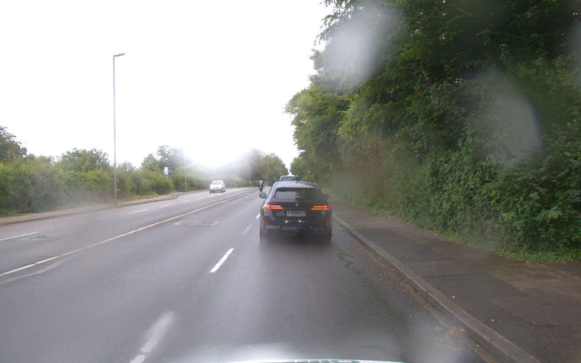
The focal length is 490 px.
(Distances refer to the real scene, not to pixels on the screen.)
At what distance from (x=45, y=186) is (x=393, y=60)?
21437 millimetres

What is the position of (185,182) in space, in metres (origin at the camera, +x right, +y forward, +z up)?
(-16.91, 75.42, -0.64)

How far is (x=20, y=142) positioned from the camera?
29.1 metres

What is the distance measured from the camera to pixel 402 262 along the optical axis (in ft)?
29.0

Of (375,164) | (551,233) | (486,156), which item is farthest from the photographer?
(375,164)

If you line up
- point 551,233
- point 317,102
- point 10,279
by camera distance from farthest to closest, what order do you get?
point 317,102 → point 551,233 → point 10,279

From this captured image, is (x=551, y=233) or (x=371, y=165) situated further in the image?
(x=371, y=165)

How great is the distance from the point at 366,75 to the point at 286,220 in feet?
19.9

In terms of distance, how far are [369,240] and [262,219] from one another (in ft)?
9.20

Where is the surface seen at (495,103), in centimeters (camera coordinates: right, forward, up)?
(431, 1050, 155)

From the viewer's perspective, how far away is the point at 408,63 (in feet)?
43.1

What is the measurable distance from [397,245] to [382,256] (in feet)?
3.61

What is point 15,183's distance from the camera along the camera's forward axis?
77.2 feet

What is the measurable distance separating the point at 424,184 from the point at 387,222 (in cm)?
342

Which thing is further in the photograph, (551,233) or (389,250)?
(389,250)

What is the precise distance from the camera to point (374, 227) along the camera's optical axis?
1576 centimetres

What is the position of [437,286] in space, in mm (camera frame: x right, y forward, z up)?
(2011, 6894, -1449)

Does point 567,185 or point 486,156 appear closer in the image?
point 567,185

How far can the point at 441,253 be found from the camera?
969cm

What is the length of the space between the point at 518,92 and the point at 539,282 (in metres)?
5.05

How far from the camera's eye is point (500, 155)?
376 inches

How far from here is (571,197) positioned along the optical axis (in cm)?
838

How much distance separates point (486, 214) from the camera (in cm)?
1003
